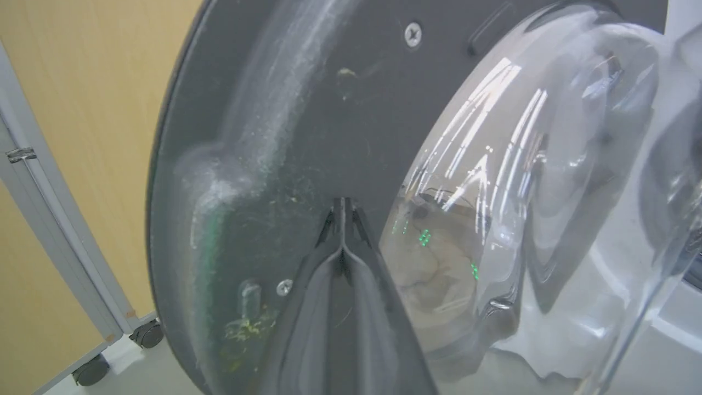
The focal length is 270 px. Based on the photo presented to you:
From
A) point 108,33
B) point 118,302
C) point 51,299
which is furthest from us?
point 118,302

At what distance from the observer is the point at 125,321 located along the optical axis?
0.567 metres

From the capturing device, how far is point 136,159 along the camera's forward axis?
456mm

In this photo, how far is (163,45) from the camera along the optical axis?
0.416m

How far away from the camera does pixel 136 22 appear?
1.240ft

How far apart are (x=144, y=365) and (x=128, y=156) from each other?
50.8 centimetres

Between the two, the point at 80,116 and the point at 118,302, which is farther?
the point at 118,302

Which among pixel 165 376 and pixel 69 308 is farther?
pixel 165 376

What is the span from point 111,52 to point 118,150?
0.498 ft

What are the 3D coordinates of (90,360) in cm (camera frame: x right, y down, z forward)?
(-55.6, 36.6, 54.5)

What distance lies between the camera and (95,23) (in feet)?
1.130

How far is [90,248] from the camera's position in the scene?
1.508 ft

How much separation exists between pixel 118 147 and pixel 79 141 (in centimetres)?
5.0

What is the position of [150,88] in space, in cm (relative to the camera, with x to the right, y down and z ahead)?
(-32.2, -16.8, 42.7)

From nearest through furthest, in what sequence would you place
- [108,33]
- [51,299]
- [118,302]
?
1. [108,33]
2. [51,299]
3. [118,302]

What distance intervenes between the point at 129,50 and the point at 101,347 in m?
0.609

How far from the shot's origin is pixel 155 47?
1.342 ft

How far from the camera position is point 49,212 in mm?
398

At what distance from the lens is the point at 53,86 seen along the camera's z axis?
0.344 metres

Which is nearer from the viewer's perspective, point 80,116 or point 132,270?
point 80,116

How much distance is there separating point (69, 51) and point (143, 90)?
0.325 feet

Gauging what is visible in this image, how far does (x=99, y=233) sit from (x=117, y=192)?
0.082 meters

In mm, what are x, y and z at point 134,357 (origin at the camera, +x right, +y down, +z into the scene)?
(-512, 400, 616)
